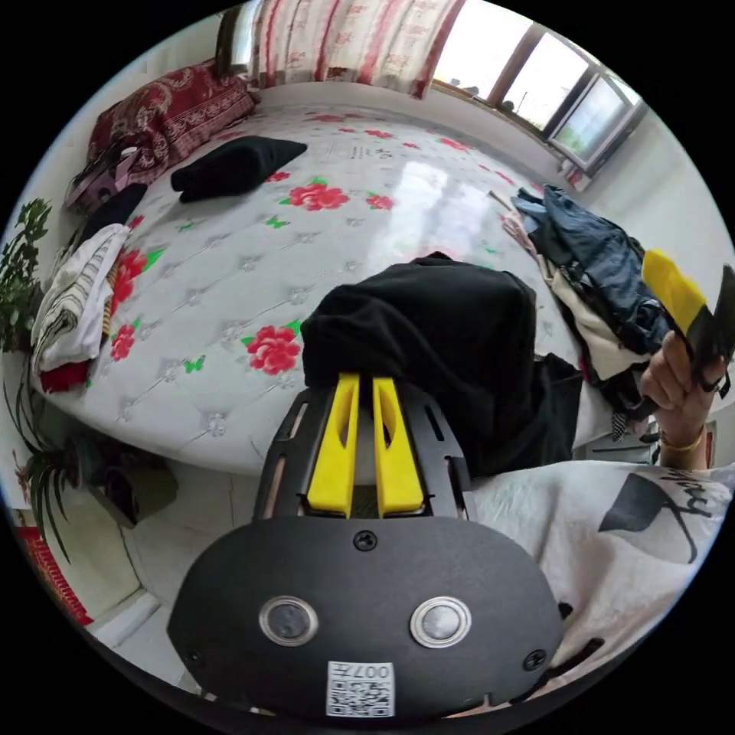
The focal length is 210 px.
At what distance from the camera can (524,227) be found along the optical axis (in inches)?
20.73

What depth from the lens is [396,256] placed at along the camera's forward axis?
369mm

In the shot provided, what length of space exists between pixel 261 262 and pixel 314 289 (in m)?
0.115

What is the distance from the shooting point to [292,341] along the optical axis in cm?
29.1

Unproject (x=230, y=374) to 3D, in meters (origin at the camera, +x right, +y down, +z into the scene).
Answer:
(-0.193, 0.001, 0.260)

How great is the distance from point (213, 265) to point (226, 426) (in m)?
0.287

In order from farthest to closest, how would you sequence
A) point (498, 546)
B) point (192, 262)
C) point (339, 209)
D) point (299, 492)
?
1. point (339, 209)
2. point (192, 262)
3. point (299, 492)
4. point (498, 546)

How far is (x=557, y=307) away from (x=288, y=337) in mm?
678

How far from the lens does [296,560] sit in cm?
4.0

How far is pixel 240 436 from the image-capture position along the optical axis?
0.793ft

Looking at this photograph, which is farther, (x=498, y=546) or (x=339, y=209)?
(x=339, y=209)

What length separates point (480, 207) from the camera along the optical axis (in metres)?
0.519

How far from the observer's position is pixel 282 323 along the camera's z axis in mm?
296

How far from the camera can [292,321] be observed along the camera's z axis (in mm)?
299

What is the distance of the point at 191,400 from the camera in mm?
237

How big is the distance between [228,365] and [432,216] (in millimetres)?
550

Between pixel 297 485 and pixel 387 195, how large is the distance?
619mm

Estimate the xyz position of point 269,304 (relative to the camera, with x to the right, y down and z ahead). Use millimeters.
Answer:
(-155, -107, 300)

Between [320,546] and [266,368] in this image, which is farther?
[266,368]

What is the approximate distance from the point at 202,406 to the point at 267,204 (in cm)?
44.5

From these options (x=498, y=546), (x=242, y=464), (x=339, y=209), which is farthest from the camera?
(x=339, y=209)

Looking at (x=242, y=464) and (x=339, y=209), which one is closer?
(x=242, y=464)

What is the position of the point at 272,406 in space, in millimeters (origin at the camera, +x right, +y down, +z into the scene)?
(-126, 42, 260)
